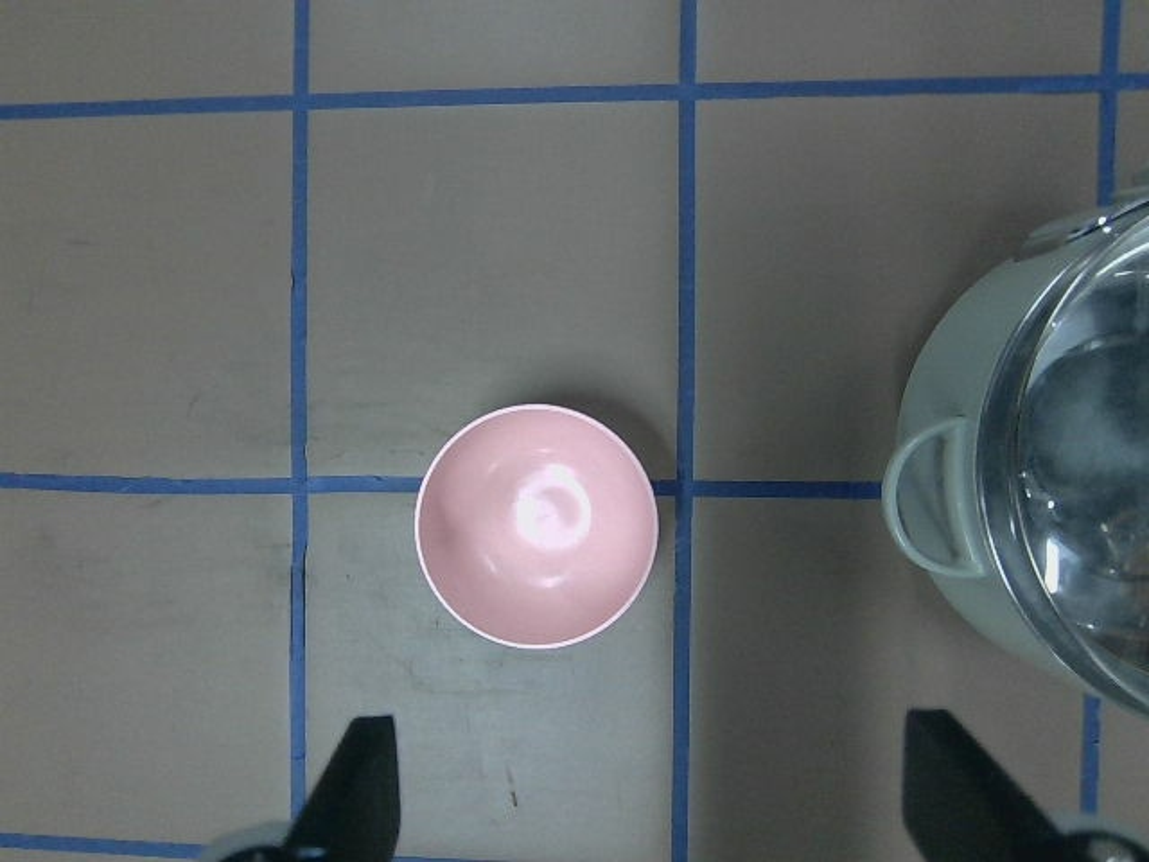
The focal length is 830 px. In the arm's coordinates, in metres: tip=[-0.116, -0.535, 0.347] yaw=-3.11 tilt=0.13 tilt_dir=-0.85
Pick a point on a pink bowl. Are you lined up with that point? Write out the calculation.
Pink bowl: pixel (535, 516)
Where the gripper would land: (649, 537)
Gap right in the image ≈ -0.069 m
Gap up in the image ≈ 0.007 m
Image right, in the arm's axes = (cos(yaw), sin(yaw)) = (cos(-3.11), sin(-3.11)) = (-1.000, -0.032)
Image up, in the arm's axes = (-sin(yaw), cos(yaw)) = (0.032, -1.000)
Move = gap right × image right + gap up × image up = -0.069 × (-1.000, -0.032) + 0.007 × (0.032, -1.000) = (0.069, -0.005) m
Goal = tip + move = (-0.116, -0.535) + (0.069, -0.005) = (-0.047, -0.540) m
Length of the move = √(0.069² + (-0.005)²) = 0.069 m
Lined up (within 0.02 m)? 0.069 ≥ 0.02, so no
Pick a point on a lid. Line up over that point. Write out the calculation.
Lid: pixel (1063, 489)
Where the gripper would land: (649, 537)
Gap right in the image ≈ 0.217 m
Gap up in the image ≈ 0.024 m
Image right, in the arm's axes = (cos(yaw), sin(yaw)) = (cos(-3.11), sin(-3.11)) = (-1.000, -0.032)
Image up, in the arm's axes = (-sin(yaw), cos(yaw)) = (0.032, -1.000)
Move = gap right × image right + gap up × image up = 0.217 × (-1.000, -0.032) + 0.024 × (0.032, -1.000) = (-0.216, -0.031) m
Goal = tip + move = (-0.116, -0.535) + (-0.216, -0.031) = (-0.332, -0.566) m
Length of the move = √((-0.216)² + (-0.031)²) = 0.218 m
Already lined up (within 0.02 m)? 0.218 ≥ 0.02, so no
